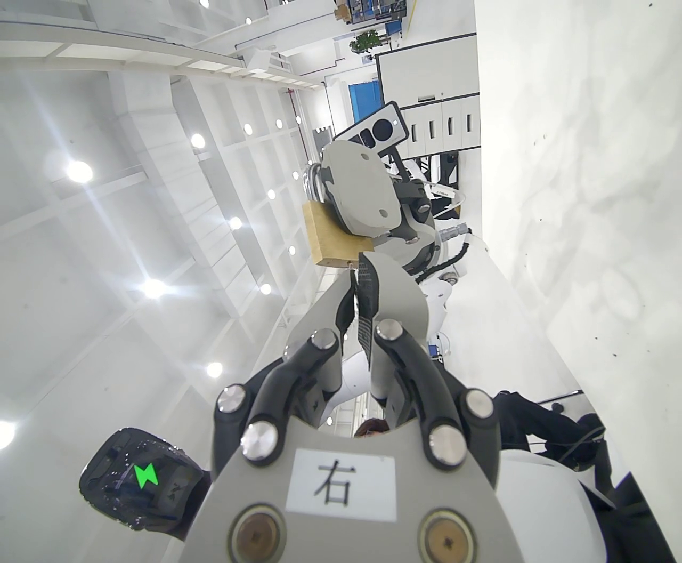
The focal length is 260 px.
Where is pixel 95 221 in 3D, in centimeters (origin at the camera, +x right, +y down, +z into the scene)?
(-289.7, -52.4, 277.9)

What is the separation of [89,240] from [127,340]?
128.1 cm

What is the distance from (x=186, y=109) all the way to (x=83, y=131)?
6.333ft

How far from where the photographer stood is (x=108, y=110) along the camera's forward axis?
3.04 m

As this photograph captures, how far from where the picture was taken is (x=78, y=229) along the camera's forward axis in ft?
8.51

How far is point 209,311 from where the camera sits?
4.30m

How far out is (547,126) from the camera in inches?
11.57

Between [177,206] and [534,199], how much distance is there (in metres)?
4.25

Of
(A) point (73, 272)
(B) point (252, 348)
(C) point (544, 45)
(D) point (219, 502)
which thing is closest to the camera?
(D) point (219, 502)

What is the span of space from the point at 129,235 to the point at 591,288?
420.0cm

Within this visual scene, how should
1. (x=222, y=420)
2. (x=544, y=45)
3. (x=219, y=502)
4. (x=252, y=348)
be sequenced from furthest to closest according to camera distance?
1. (x=252, y=348)
2. (x=544, y=45)
3. (x=222, y=420)
4. (x=219, y=502)

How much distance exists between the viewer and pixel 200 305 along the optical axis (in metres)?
4.12

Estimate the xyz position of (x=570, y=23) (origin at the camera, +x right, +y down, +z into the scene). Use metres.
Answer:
(0.219, -0.234, 0.215)

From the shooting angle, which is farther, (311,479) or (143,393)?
(143,393)

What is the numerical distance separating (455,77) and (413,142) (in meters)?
0.51

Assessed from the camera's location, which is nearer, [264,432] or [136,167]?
[264,432]

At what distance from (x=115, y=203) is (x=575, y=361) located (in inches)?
168.02

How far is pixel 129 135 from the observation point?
3.16 metres

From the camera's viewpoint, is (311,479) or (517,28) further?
(517,28)

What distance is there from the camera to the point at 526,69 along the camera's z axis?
314 millimetres

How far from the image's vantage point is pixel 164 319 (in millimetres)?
3478

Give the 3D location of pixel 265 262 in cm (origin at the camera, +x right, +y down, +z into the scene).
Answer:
(-169.2, -9.7, 555.5)

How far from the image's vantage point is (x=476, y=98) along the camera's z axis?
1.80 meters
